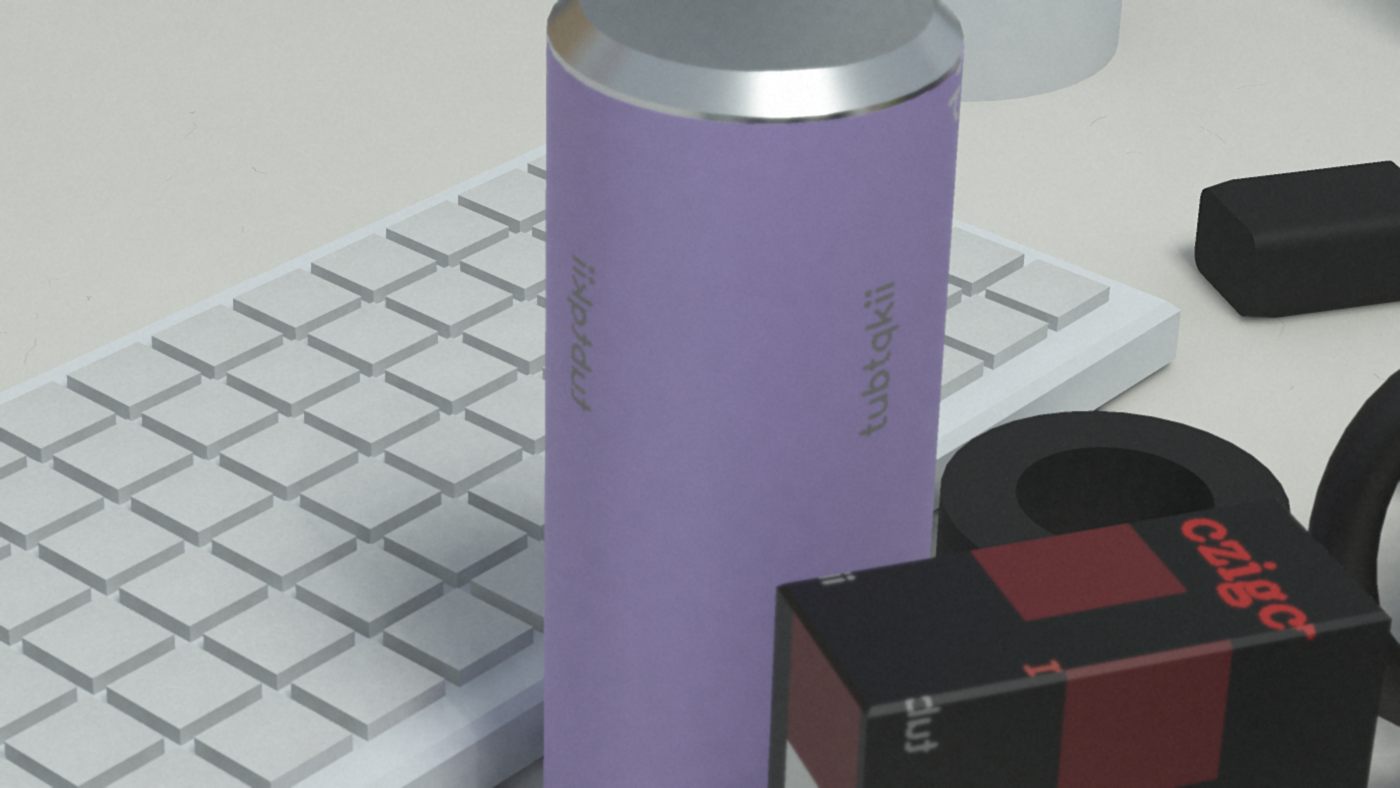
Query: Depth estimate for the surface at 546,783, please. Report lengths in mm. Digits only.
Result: 493
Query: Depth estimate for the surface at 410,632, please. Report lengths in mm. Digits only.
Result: 523
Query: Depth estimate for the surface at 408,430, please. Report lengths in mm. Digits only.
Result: 578
